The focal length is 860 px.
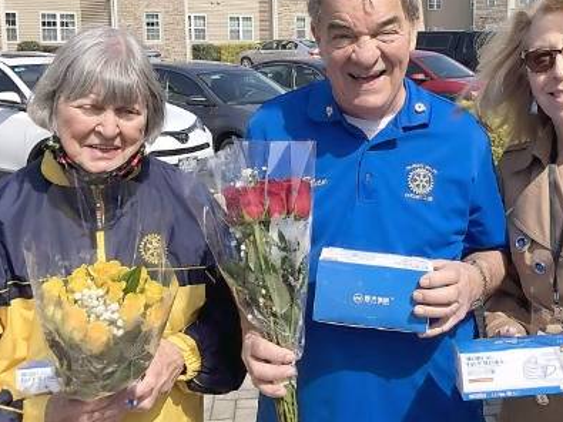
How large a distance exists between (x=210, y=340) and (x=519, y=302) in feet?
2.97

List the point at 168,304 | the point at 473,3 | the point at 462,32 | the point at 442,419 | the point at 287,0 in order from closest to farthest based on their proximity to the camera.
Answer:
the point at 168,304, the point at 442,419, the point at 462,32, the point at 287,0, the point at 473,3

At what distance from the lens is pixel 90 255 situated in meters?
2.08

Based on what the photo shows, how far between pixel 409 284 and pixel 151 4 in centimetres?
4350

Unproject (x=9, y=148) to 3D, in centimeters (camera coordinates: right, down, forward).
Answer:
(-341, -77, 1100)

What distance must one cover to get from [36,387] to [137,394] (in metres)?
0.23

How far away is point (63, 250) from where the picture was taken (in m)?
2.12

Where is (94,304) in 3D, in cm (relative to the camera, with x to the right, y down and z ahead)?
(-39, 19, 180)

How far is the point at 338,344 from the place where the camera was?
2.25 meters

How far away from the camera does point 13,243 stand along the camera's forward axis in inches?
82.7

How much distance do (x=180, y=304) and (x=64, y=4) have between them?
4130 cm

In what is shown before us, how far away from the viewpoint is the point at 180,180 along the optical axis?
234 cm

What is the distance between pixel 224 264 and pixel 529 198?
901 millimetres

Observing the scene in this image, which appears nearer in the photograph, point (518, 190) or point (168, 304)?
point (168, 304)

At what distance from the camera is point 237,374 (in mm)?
2367

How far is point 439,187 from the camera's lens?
226 cm

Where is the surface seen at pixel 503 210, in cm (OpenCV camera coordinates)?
(63, 0, 241)

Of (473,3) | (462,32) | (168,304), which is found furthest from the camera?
(473,3)

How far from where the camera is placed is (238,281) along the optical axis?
2023 millimetres

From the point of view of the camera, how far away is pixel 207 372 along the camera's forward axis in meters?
2.28

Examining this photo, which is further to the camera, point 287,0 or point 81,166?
point 287,0

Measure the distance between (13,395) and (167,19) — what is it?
43.9 meters
